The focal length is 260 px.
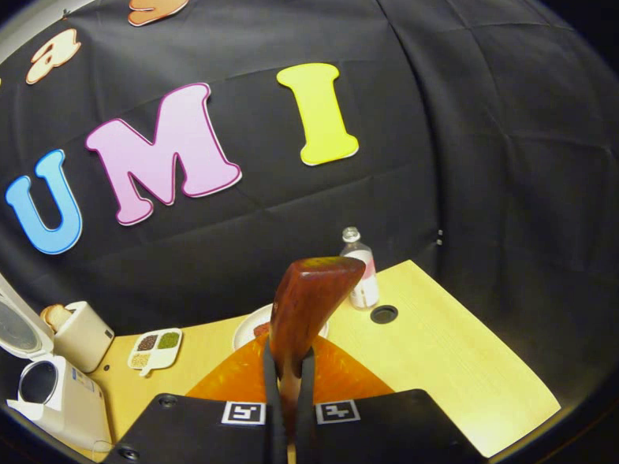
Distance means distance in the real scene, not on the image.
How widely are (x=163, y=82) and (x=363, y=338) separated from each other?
0.815m

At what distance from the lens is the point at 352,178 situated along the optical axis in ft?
2.238

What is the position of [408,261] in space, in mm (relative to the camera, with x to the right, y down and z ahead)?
(262, 91, 633)

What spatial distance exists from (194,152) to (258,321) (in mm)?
485

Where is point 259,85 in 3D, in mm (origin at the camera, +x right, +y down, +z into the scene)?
(-118, -423, 534)

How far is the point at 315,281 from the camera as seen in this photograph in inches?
3.52

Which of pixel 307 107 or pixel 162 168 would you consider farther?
pixel 307 107

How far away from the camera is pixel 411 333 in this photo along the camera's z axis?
415 millimetres

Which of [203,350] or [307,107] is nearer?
[203,350]

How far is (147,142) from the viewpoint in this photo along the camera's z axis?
1.623ft

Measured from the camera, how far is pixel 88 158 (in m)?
0.453

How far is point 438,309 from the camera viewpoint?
0.445 meters

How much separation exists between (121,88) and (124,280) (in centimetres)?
62.5

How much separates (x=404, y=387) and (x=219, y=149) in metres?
0.677

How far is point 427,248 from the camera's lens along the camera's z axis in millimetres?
852

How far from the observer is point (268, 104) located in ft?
1.828

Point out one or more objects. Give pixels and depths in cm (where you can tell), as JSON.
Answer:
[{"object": "open cooker", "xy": [53, 397]}, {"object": "white plate", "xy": [254, 322], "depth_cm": 54.6}, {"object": "small bottle", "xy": [364, 293], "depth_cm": 49.1}, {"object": "spoon", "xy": [305, 306], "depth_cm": 9.2}]

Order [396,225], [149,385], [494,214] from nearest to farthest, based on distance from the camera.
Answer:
[149,385]
[494,214]
[396,225]
